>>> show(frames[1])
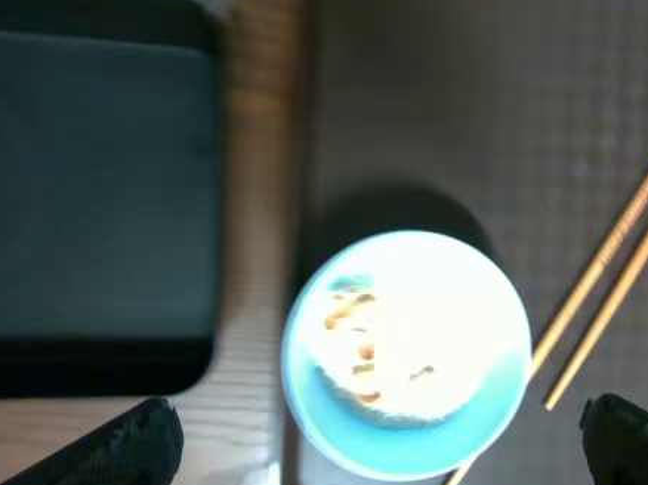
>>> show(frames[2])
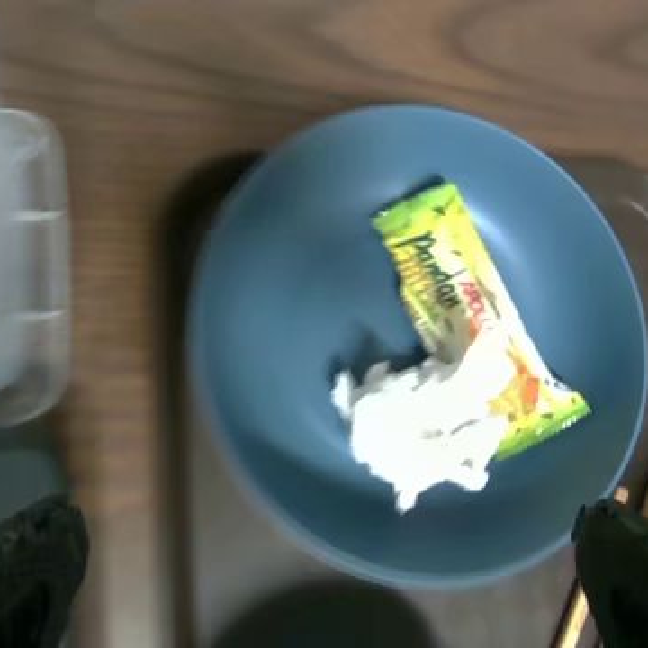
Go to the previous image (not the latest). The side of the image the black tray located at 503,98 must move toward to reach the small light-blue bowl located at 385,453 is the left.
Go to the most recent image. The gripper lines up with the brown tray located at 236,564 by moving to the left.
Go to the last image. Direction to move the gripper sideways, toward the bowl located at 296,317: left.
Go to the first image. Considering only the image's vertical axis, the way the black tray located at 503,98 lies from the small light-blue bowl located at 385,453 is up.
